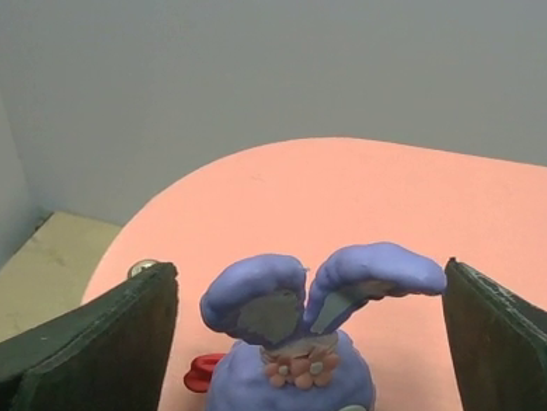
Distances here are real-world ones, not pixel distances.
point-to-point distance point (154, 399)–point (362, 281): 6.6 cm
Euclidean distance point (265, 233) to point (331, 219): 2.5 cm
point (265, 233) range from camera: 19.8 cm
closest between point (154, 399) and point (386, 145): point (154, 399)
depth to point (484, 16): 44.7 cm
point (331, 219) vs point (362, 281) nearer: point (362, 281)
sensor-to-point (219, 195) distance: 21.2 cm
